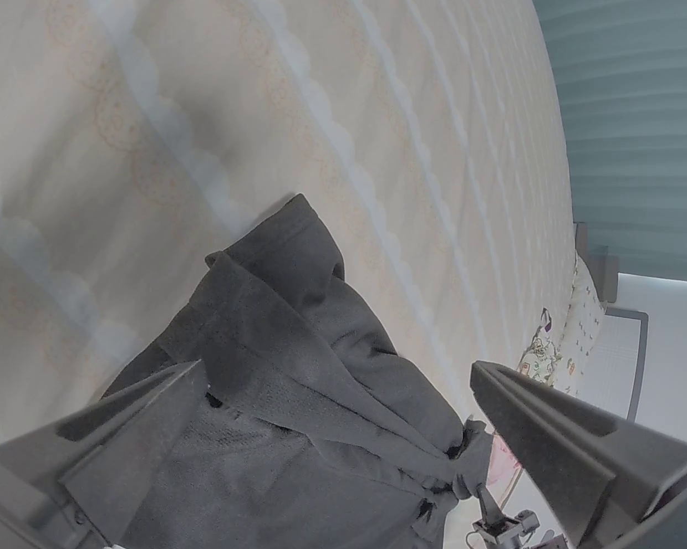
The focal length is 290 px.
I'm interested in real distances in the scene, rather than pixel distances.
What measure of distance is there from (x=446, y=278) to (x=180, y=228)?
0.24 meters

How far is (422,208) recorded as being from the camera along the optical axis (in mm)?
227

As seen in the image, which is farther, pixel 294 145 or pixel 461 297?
pixel 461 297

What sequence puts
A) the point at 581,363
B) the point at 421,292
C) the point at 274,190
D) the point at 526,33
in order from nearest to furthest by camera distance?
the point at 274,190
the point at 421,292
the point at 526,33
the point at 581,363

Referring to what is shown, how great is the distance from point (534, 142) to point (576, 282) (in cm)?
102.4

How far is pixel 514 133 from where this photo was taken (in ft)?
1.25

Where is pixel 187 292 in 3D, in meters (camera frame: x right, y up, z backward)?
(-0.068, -0.010, -0.118)

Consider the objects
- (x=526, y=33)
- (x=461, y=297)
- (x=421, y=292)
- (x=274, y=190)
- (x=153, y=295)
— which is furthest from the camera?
(x=526, y=33)

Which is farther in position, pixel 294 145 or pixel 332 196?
pixel 332 196

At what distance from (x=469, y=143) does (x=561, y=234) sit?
82.7 centimetres

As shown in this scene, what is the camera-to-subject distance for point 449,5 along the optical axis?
22.3 cm

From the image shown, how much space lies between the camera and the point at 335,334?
0.17 metres

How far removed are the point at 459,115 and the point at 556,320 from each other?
994mm

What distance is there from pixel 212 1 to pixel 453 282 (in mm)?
295

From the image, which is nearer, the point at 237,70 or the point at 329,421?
the point at 237,70

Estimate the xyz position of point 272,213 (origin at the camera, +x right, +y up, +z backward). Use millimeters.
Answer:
(-35, 30, -138)

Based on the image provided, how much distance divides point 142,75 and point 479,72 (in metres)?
0.36

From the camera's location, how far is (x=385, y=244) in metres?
0.20

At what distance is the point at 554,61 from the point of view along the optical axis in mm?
879

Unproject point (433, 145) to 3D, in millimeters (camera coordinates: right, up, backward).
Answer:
(79, 109, -227)

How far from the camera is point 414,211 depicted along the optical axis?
0.22m

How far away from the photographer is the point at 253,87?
4.59 inches

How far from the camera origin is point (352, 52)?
0.15 meters
